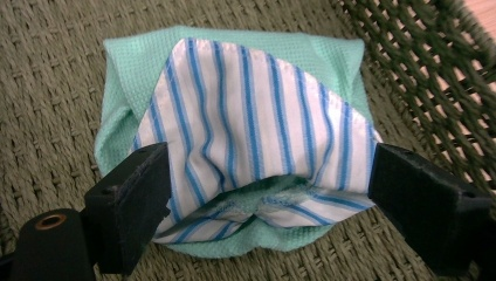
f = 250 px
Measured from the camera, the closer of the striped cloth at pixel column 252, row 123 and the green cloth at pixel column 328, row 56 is the striped cloth.
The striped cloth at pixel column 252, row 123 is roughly 5 inches across.
